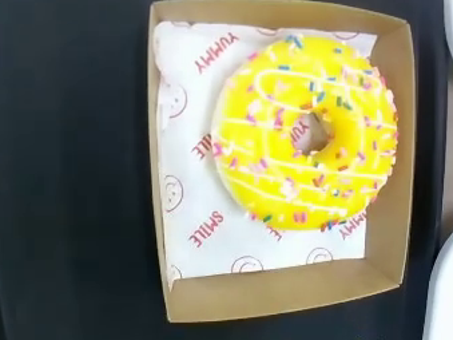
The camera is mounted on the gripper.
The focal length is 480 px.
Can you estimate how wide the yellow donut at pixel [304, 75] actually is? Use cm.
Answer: 8.8
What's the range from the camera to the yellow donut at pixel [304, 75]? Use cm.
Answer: 20.8
